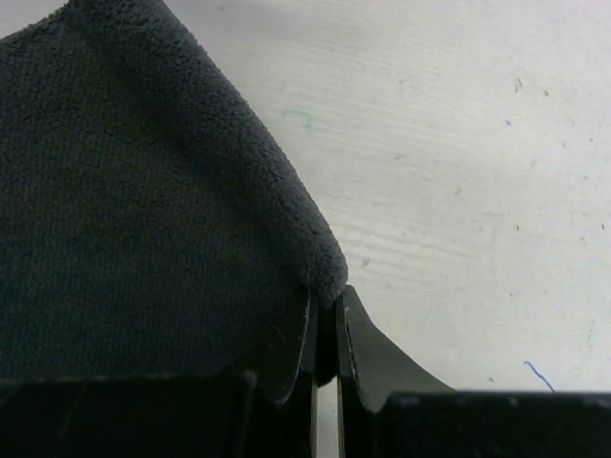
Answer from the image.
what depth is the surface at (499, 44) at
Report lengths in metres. 0.217
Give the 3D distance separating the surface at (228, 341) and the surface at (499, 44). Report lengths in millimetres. 180
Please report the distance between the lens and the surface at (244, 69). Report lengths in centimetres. 19.2
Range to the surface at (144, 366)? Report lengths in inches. 6.4
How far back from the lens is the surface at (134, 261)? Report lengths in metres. 0.160
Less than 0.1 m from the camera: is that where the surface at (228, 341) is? no
